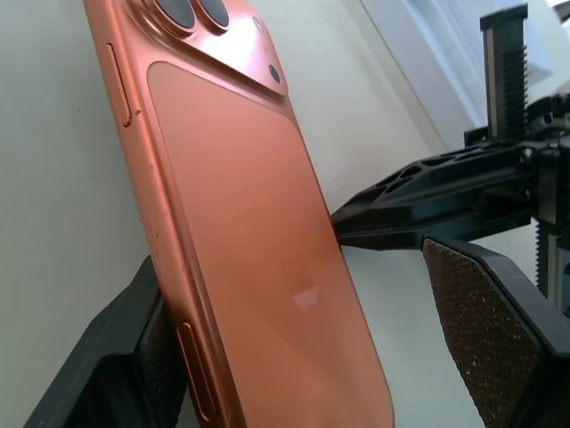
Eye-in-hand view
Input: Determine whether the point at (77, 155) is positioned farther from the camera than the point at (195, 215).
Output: yes
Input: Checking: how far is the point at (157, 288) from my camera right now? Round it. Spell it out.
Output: three inches
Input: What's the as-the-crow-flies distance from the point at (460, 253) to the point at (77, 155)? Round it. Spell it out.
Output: four inches
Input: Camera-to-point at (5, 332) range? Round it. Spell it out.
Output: three inches
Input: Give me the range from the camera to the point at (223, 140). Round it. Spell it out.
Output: four inches
